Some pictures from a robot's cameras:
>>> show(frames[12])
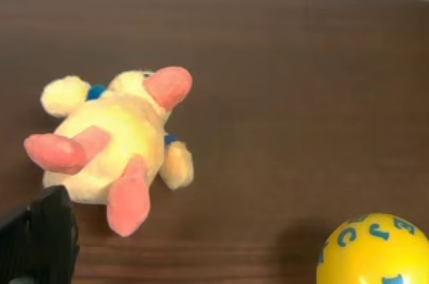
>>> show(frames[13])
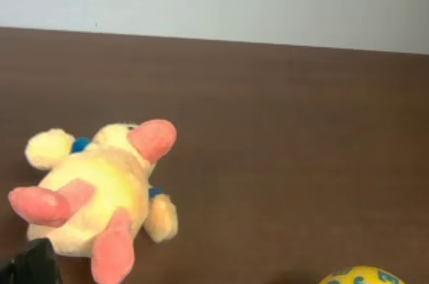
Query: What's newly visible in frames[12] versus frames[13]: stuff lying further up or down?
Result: down
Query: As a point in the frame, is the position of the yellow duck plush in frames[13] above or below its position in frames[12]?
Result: below
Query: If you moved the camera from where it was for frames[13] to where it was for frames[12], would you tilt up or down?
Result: down
